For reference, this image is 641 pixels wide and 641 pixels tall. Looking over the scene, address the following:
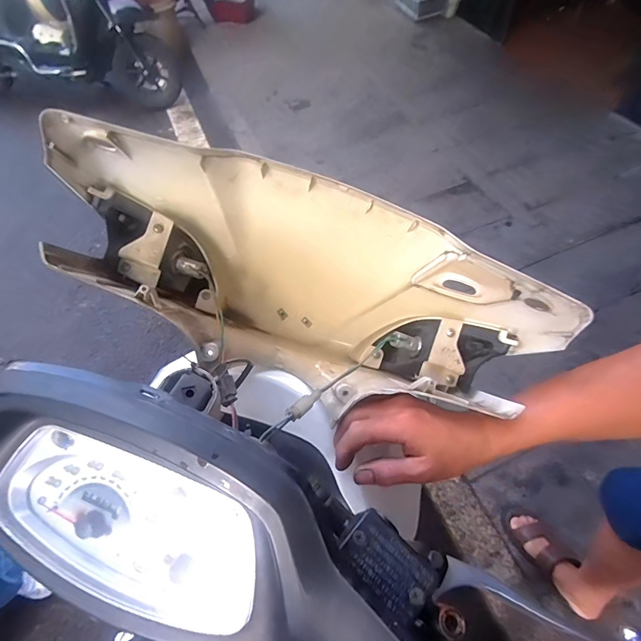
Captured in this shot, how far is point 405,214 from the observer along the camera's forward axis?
1.196ft

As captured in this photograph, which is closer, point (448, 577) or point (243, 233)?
point (448, 577)

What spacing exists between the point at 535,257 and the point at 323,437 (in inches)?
58.17

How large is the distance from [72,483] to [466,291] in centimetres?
36.1

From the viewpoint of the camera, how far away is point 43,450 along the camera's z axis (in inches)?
9.83

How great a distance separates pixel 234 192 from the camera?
14.92 inches

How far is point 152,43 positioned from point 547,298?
2736 mm

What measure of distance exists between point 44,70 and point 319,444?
108.10 inches

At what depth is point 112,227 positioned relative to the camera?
36.9 centimetres

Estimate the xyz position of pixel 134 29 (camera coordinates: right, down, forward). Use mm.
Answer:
(-1025, -1602, 2136)

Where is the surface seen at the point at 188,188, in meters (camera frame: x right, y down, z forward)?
(-0.124, -0.123, 0.364)

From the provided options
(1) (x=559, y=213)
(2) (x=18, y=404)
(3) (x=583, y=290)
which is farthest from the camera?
(1) (x=559, y=213)

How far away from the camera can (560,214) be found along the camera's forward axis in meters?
1.697

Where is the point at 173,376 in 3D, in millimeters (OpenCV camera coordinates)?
(-99, 38, 262)

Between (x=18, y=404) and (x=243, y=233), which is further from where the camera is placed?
(x=243, y=233)

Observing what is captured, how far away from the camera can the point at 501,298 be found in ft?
1.196

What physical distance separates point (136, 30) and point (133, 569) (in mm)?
2835

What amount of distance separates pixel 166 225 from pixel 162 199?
26 millimetres

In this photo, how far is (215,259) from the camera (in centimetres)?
44.6

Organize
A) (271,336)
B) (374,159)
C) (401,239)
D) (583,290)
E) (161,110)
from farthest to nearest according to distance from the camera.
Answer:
(161,110) → (374,159) → (583,290) → (271,336) → (401,239)

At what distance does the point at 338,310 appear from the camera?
486mm

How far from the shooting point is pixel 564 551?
3.134 ft

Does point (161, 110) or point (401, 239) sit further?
point (161, 110)
